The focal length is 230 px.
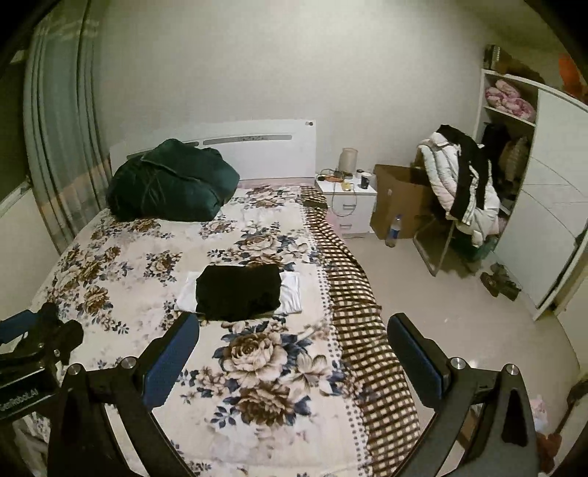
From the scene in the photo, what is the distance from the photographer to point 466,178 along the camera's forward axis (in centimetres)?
115.6

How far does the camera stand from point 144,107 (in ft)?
4.117

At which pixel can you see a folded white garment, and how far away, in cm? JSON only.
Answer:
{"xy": [290, 292], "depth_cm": 78.5}

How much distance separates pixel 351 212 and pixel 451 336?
1.199m

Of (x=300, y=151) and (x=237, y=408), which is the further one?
(x=300, y=151)

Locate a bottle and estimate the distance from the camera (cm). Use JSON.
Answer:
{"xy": [393, 229], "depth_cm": 175.2}

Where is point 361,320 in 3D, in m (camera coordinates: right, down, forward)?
(0.233, 0.238, 0.696)

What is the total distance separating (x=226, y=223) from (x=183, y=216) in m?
0.267

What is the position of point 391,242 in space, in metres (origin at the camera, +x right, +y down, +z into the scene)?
(0.874, -0.056, 1.817)

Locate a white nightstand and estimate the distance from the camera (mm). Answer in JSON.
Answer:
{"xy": [347, 205], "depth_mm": 1661}

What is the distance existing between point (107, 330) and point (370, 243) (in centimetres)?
192.6

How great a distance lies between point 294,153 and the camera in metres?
1.663

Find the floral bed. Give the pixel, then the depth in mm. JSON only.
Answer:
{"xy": [121, 264], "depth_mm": 855}

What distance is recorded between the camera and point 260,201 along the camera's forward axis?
1377 millimetres

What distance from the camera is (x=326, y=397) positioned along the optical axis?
19.72 inches

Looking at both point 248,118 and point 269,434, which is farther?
point 248,118

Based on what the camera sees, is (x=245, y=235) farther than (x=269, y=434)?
Yes

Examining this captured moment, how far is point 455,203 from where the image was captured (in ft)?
3.907

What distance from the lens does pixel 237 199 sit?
4.620ft

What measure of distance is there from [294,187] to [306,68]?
97.3cm

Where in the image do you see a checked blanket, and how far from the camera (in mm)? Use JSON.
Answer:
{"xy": [352, 293], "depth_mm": 794}

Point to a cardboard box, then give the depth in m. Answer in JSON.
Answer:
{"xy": [398, 200], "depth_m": 1.633}

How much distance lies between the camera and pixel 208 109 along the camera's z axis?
1.398 m
